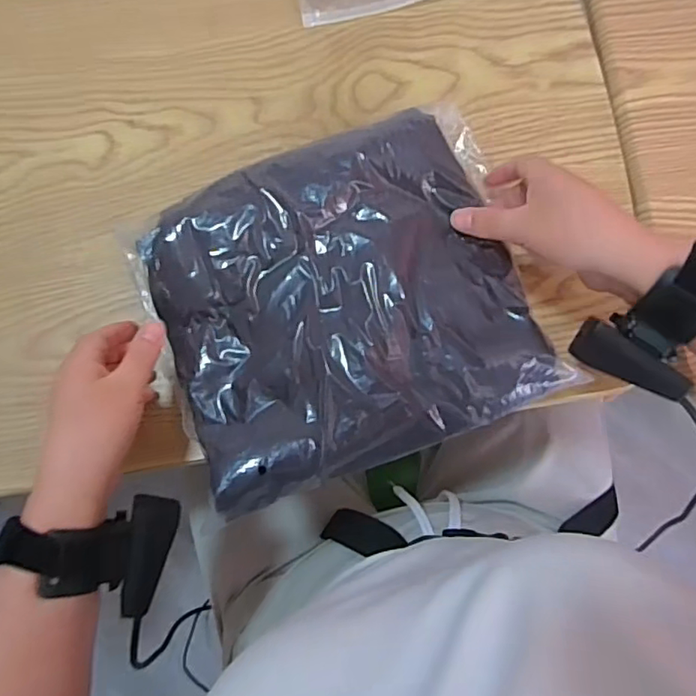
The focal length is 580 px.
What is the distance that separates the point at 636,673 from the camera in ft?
0.707

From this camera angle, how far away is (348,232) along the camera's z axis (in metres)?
0.398

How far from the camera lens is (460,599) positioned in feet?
0.908

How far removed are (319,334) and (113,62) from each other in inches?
12.61

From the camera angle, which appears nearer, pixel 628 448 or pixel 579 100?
pixel 579 100

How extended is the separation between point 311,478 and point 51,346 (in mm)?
238

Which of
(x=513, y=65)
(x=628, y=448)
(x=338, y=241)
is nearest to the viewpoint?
(x=338, y=241)

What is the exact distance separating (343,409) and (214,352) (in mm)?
105

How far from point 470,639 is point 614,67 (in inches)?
18.49

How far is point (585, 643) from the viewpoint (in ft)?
0.766

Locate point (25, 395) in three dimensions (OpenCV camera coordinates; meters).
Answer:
(-0.251, 0.037, 0.451)

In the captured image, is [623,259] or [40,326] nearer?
[623,259]

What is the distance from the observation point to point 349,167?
40.5 centimetres

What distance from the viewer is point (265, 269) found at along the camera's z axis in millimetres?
404

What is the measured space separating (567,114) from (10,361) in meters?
0.494

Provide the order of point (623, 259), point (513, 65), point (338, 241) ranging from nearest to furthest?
1. point (623, 259)
2. point (338, 241)
3. point (513, 65)

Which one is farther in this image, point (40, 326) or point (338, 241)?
point (40, 326)

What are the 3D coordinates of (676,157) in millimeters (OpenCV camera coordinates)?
(265, -154, 467)

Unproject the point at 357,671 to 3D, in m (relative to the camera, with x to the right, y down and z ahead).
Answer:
(0.004, 0.142, 0.254)

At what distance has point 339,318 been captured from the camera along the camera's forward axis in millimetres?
389

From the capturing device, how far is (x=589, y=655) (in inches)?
9.00

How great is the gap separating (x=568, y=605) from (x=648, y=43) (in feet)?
1.550

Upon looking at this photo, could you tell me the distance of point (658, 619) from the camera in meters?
0.235
